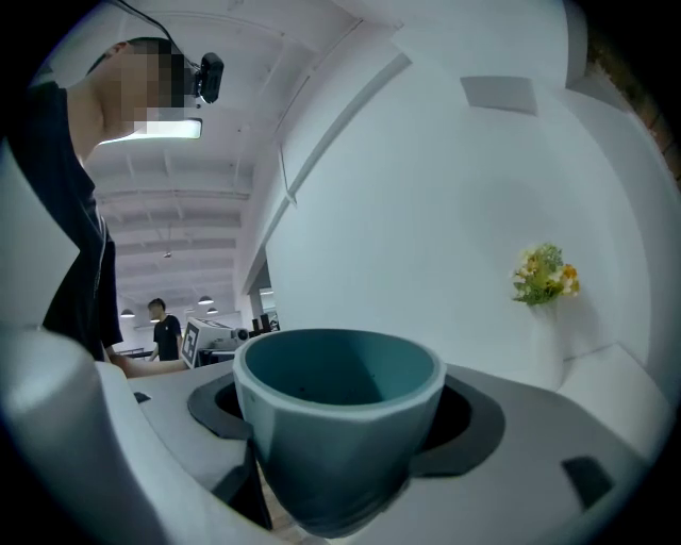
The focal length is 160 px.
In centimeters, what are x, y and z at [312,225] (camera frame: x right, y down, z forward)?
(-20.0, -33.5, 107.3)

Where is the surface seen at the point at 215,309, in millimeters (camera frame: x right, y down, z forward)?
(-5243, 1480, 5629)

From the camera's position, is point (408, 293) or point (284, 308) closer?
point (408, 293)

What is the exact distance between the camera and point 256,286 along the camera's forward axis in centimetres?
404.7

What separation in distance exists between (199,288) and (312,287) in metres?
6.395

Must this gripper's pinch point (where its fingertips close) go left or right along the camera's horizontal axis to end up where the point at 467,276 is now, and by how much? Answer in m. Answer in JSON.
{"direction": "right", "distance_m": 0.409}

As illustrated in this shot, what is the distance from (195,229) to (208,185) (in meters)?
1.496

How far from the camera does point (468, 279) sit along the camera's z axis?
433 mm

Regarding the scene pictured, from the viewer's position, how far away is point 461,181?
0.410m

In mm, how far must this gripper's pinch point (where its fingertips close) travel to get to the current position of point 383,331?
668

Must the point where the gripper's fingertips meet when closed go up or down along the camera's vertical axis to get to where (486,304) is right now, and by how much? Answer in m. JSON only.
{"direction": "down", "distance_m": 0.043}

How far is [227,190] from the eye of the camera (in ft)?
6.882

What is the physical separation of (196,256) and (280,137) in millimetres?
4618

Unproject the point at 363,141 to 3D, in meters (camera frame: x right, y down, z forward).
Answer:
(0.112, -0.676, 0.679)

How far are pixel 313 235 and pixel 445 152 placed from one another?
2.849 ft

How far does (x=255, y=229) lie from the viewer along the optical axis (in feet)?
6.953

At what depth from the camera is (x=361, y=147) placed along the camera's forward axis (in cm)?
69.3

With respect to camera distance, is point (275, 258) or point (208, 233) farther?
point (208, 233)

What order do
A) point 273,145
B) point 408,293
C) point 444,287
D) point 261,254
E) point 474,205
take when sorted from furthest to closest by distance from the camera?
point 261,254 → point 273,145 → point 408,293 → point 444,287 → point 474,205

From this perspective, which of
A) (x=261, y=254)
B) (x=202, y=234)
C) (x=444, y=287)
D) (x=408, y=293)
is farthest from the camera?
(x=202, y=234)

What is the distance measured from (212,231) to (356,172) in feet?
14.011

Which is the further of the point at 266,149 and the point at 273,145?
the point at 266,149

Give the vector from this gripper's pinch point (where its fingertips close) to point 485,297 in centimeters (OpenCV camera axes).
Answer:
(45.1, 2.0, 28.8)

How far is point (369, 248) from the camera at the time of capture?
0.727 meters

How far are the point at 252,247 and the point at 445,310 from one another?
8.549 feet

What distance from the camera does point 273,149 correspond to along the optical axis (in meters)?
1.483

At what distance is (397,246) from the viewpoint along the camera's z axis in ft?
2.036
